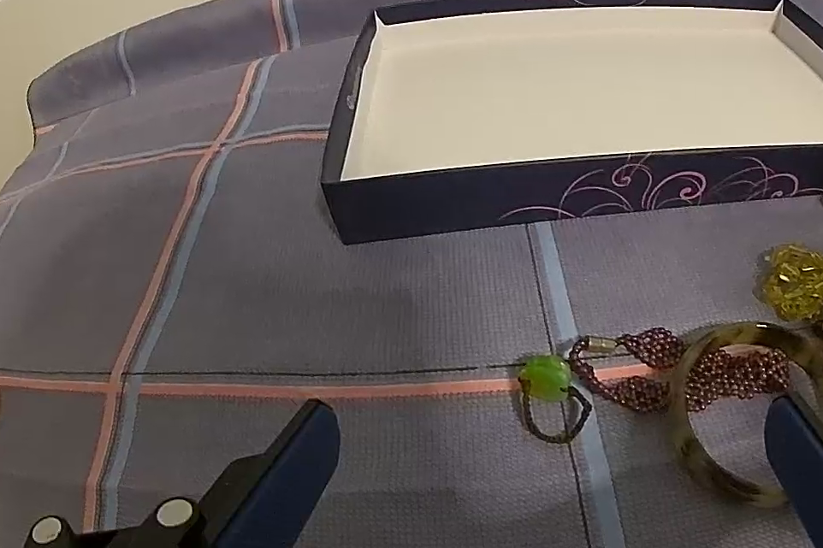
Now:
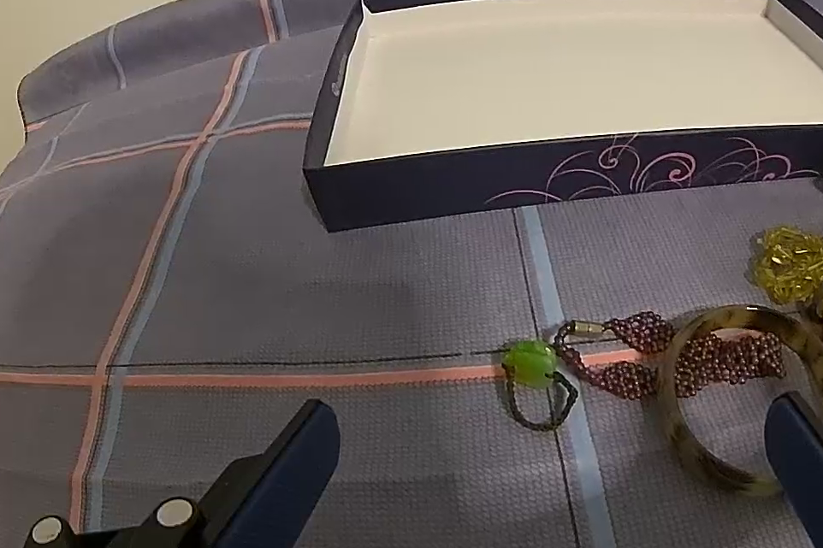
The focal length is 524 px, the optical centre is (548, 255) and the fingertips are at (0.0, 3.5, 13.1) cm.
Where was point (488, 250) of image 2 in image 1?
[502, 264]
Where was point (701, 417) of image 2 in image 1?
[710, 430]
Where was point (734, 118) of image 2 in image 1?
[743, 137]
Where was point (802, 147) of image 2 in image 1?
[809, 165]
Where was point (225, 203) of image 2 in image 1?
[239, 213]
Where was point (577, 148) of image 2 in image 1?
[591, 166]
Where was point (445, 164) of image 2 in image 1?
[461, 180]
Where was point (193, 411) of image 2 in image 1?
[210, 420]
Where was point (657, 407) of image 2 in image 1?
[667, 421]
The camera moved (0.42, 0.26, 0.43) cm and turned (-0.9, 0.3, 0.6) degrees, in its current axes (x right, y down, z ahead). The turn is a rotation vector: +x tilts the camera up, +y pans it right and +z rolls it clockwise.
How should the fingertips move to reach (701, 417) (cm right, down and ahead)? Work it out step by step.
In image 1: (710, 430)
Lens distortion: too large to triangulate
Estimated depth ≈ 14.6 cm
Right of the camera ≈ 4.5 cm
Down from the camera ≈ 4.8 cm
From the fingertips = (right, down, depth) - fingertips = (4.5, 4.8, 14.6) - (0.0, 3.5, 13.1) = (4.5, 1.3, 1.5) cm
Between the fingers? maybe
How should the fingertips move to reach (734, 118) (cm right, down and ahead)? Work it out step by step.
In image 1: (743, 137)
Lens distortion: small
With the camera's turn undone = (743, 137) rotated by (0.9, -0.3, -0.6) degrees = (739, 127)
Parallax in y = 127 - 118 = 9 px, too small to triangulate
Estimated depth ≈ 25.3 cm
Right of the camera ≈ 9.6 cm
Down from the camera ≈ -7.1 cm
From the fingertips = (right, down, depth) - fingertips = (9.6, -7.1, 25.3) - (0.0, 3.5, 13.1) = (9.6, -10.6, 12.2) cm
Between the fingers? no
